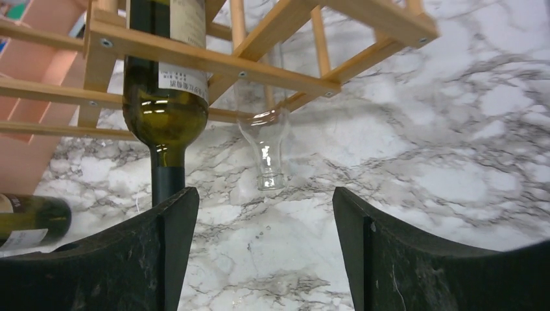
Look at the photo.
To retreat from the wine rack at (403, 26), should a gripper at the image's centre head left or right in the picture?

Left.

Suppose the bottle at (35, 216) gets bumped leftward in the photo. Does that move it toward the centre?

No.

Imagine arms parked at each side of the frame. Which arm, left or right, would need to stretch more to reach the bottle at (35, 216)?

Right.

